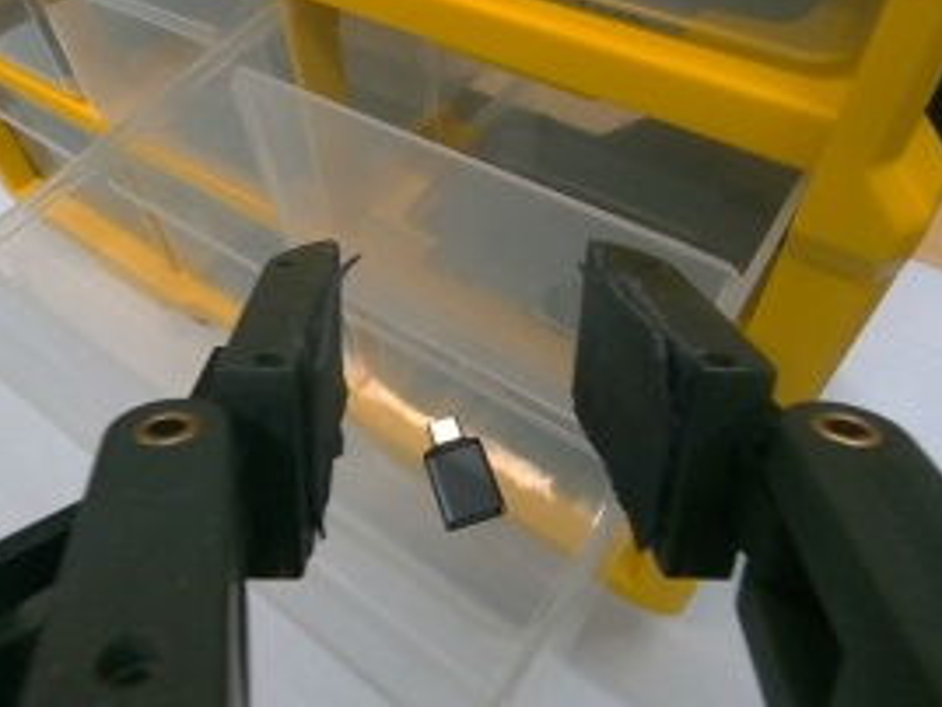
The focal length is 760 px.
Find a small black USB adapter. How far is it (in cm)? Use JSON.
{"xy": [460, 481], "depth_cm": 17.4}
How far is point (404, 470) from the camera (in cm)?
31.2
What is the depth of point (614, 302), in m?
0.095
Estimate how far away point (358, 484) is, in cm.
31.0
